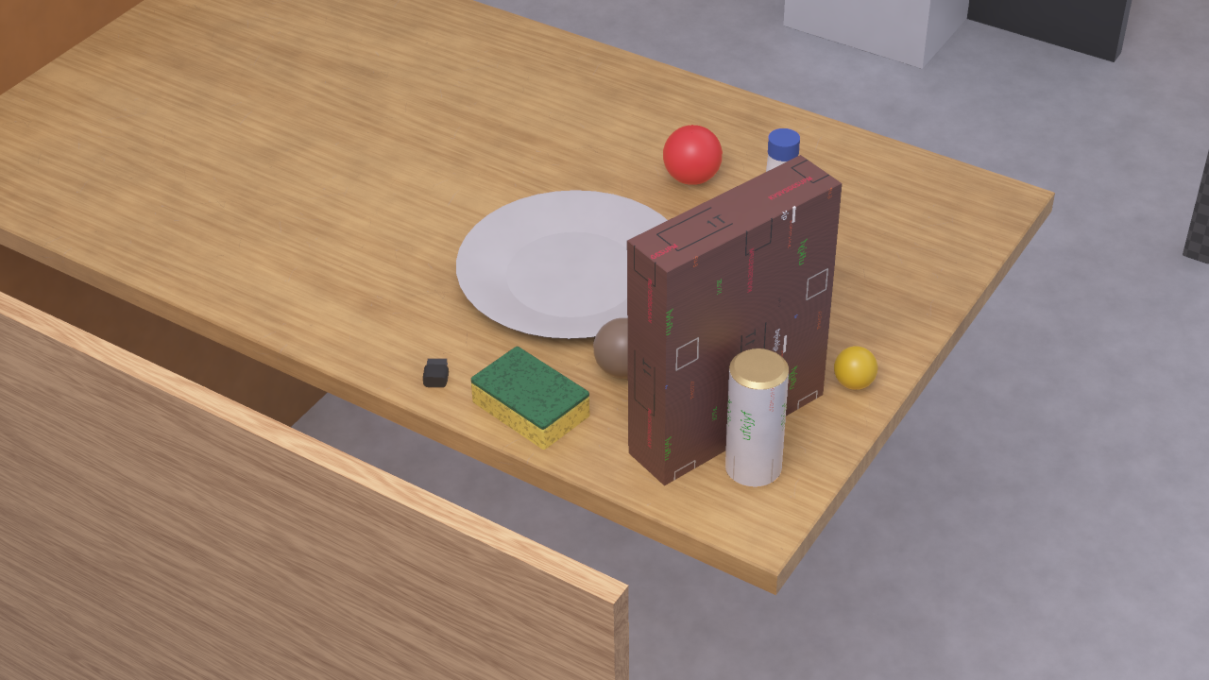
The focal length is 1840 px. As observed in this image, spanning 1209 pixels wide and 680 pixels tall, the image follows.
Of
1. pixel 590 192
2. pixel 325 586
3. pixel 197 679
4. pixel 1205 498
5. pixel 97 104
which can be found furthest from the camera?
pixel 1205 498

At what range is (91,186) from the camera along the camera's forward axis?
6.836 ft

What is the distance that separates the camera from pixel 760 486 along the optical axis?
1.715 meters

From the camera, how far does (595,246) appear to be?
6.508ft

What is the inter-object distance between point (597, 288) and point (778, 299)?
30.7cm

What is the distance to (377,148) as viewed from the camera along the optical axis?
2.130 metres

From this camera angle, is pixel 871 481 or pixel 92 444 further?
pixel 871 481

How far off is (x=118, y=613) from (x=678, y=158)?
765mm

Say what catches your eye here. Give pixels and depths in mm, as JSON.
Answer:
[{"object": "ball", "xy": [856, 367], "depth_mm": 1788}, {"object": "plug", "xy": [435, 373], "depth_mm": 1821}]

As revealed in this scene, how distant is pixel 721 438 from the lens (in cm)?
173.9

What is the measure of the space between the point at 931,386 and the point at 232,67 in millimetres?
1370

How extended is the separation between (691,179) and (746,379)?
0.459 metres

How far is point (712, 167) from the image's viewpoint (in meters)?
2.036

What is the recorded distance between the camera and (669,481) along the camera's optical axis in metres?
1.723

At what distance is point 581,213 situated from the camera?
2015 mm

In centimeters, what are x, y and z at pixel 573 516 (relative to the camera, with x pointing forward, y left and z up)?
(288.5, 4.8, -27.6)

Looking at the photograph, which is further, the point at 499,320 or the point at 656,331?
the point at 499,320

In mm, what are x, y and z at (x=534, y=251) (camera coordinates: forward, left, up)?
(1979, 76, 95)
